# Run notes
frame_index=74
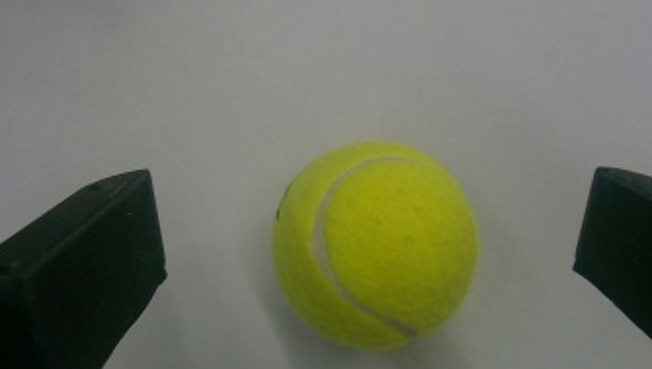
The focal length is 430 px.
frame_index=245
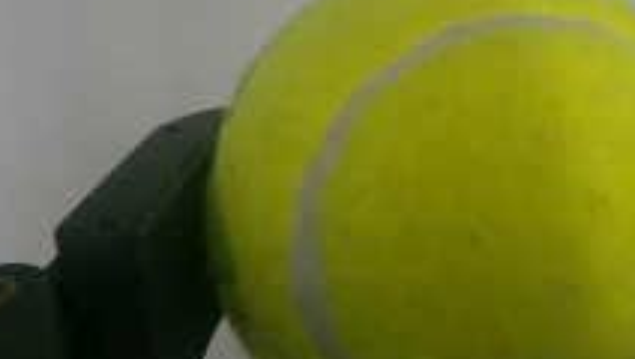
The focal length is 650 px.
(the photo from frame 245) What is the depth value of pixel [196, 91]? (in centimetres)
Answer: 19.0
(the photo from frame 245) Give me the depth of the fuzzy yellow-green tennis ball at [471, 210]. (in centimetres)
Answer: 6.4
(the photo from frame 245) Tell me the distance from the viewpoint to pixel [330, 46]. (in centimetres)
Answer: 7.4
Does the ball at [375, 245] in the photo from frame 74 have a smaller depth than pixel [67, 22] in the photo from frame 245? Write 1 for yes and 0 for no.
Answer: 1
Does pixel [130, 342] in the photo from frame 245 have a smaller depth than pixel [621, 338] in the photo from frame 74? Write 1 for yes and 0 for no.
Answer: 1
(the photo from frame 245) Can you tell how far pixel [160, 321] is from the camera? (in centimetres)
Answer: 7.8
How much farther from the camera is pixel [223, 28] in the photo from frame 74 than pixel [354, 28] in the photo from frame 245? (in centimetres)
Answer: 15.4
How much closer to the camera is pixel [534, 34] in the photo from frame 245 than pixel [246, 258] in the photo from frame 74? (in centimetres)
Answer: 10.6
